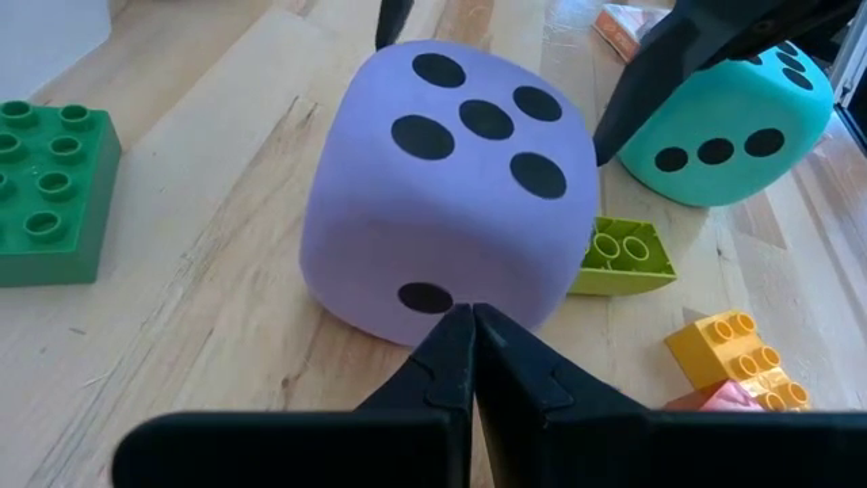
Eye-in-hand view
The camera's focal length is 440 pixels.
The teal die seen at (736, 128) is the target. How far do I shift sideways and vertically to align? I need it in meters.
0.143m to the right, 0.037m up
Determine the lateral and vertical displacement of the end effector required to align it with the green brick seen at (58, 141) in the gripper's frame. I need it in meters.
0.139m to the left, 0.039m up
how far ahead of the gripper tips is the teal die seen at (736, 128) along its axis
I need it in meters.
approximately 0.134m
